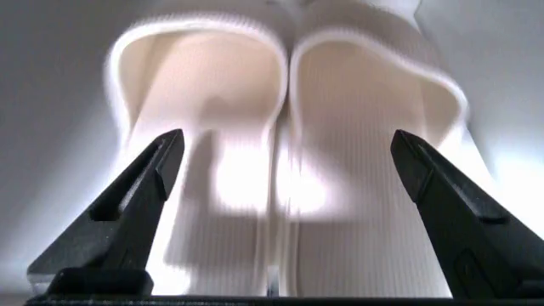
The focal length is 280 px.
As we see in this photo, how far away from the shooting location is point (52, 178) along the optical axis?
19.3cm

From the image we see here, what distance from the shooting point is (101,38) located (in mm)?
227

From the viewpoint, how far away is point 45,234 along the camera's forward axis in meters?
0.177

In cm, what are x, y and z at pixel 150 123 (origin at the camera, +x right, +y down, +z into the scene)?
(-7.5, -1.8, 17.2)

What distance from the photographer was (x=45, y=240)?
0.573 feet

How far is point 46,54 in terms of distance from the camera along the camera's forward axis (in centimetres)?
22.3

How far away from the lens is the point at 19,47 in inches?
8.70

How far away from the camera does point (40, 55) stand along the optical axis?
0.222 meters

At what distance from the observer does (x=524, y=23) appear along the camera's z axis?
199 mm

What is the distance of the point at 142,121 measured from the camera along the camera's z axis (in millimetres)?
173
